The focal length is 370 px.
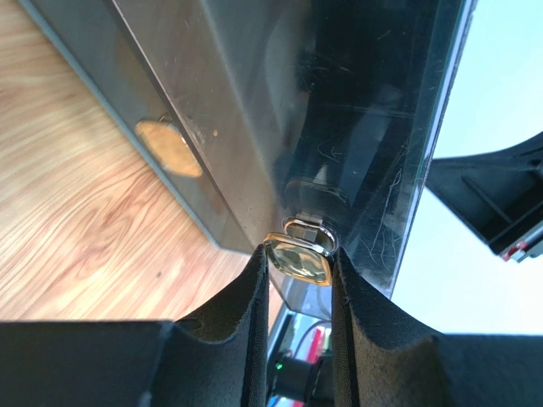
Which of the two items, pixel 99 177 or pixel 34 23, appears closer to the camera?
pixel 34 23

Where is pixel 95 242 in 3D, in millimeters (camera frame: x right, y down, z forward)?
(-95, 21, 207)

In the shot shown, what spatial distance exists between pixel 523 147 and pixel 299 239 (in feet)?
0.720

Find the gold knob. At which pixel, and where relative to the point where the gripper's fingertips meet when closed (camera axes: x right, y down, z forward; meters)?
[299,262], offset (-0.002, 0.002, -0.012)

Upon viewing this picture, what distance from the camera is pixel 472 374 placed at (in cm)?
3.1

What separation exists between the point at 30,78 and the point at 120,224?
91 mm

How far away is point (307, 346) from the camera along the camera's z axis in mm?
697

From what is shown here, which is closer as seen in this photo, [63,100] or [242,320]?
[242,320]

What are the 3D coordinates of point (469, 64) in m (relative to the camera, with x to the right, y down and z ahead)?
(0.287, -0.202, 0.508)

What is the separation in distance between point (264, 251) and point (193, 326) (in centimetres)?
6.4

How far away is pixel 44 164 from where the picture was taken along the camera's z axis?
171 millimetres

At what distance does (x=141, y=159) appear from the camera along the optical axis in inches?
9.07

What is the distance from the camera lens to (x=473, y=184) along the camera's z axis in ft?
0.809

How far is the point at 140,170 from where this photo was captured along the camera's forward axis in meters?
0.232

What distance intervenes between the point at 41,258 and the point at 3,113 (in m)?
0.066

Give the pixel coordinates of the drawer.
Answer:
[362, 152]

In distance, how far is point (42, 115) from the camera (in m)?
0.166

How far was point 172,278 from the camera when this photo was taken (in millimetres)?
286
